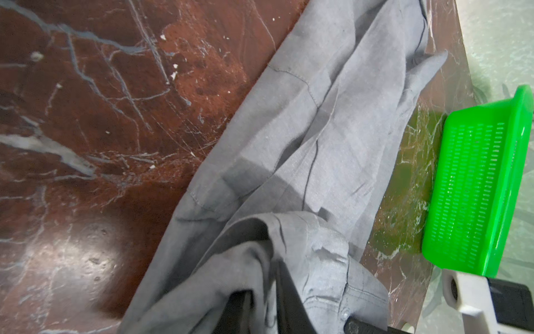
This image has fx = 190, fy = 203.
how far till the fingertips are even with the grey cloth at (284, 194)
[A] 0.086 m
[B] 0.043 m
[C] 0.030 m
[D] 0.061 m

D

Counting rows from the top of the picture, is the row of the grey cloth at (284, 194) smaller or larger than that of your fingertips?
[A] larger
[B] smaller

B

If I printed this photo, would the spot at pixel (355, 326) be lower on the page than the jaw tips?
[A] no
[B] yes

B

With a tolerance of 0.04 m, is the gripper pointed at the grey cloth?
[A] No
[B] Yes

B

